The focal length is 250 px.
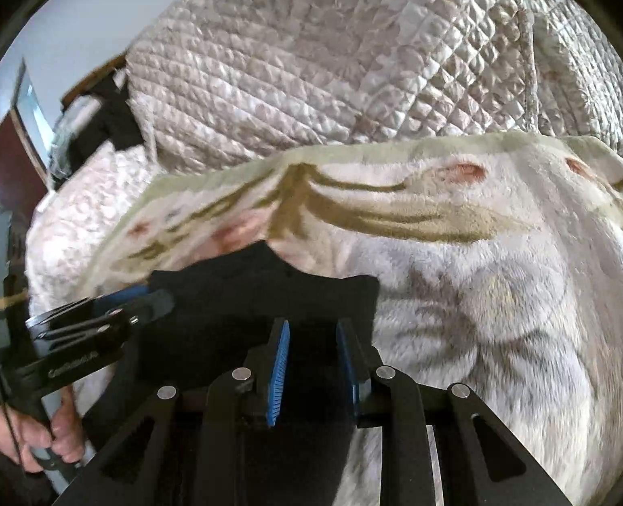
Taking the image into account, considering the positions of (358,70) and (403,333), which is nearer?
(403,333)

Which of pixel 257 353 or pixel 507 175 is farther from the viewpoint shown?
pixel 507 175

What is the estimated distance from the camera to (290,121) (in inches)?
14.91

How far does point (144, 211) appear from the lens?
40.3 centimetres

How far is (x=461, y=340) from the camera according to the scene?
11.8cm

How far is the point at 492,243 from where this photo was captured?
155mm

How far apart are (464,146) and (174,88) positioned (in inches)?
21.53

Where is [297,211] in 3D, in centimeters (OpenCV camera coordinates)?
(-1.4, -4.5, 26.3)

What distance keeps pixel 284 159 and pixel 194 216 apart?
156 mm

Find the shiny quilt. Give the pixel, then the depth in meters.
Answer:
(312, 85), 0.337 meters

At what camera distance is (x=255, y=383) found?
6.9cm

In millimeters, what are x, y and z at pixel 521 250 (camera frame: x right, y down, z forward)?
(162, -4, 141)

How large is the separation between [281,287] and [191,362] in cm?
7.5

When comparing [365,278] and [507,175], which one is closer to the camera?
[365,278]

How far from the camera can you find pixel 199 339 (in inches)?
5.42

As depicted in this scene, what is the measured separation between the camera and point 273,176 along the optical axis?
0.32m

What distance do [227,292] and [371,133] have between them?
0.33m

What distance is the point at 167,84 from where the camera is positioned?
1.248 feet
